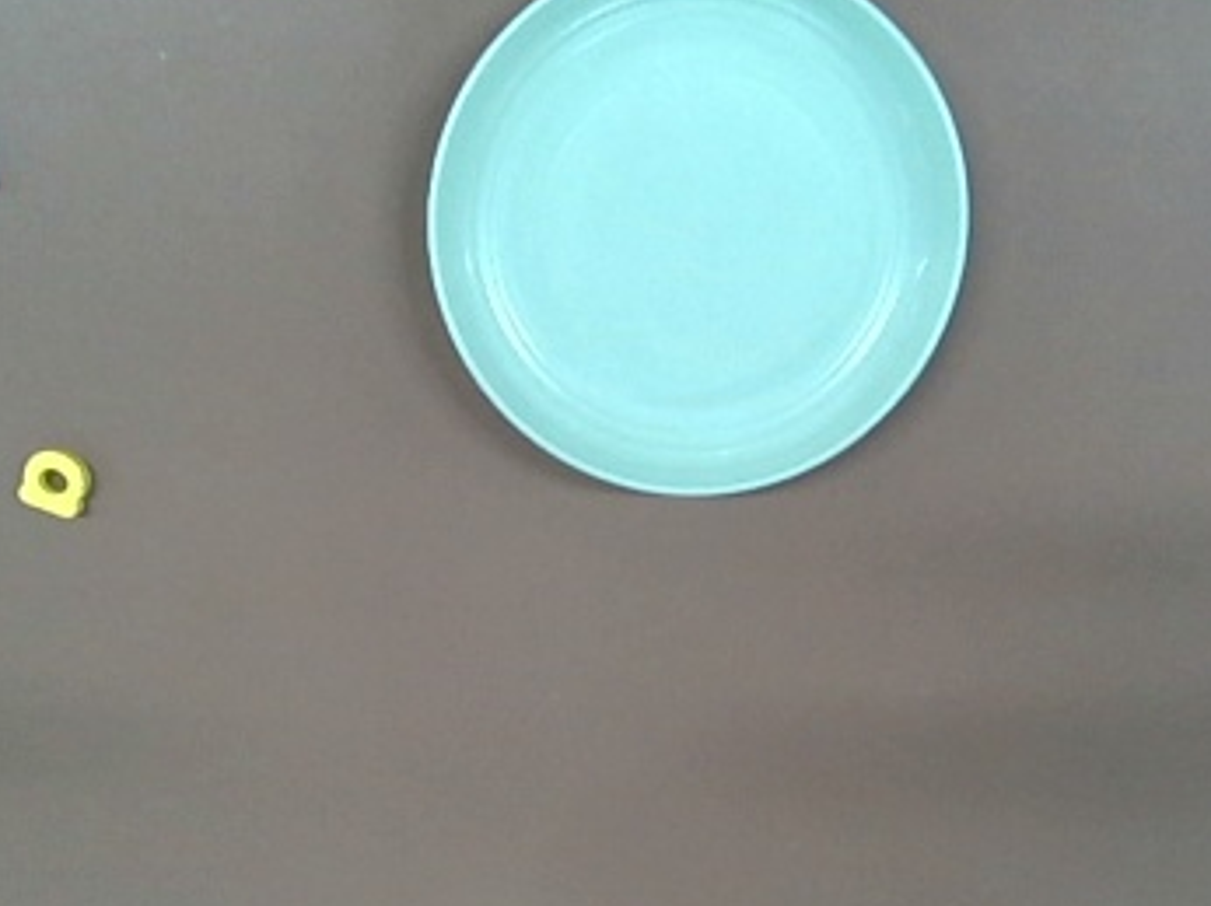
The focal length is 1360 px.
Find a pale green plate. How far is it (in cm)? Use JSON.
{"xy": [698, 218], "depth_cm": 51.7}
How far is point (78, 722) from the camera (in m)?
0.581
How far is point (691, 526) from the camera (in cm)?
55.6
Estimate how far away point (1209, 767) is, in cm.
58.4
